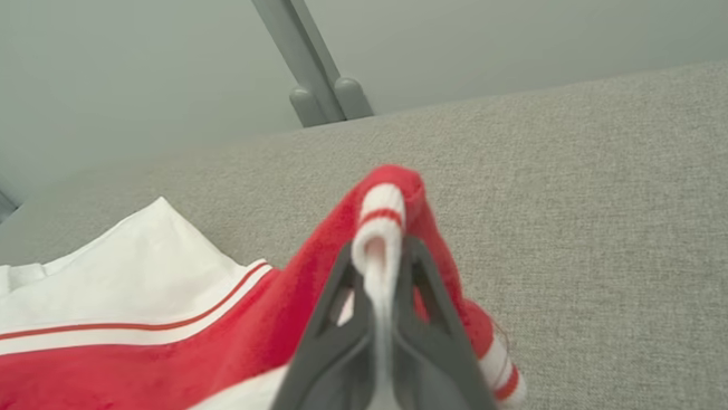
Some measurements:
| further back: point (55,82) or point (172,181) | Point (55,82). |
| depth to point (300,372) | 71 millimetres. |
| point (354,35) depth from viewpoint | 660 millimetres. |
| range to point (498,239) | 247 millimetres. |
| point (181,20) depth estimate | 713 millimetres. |
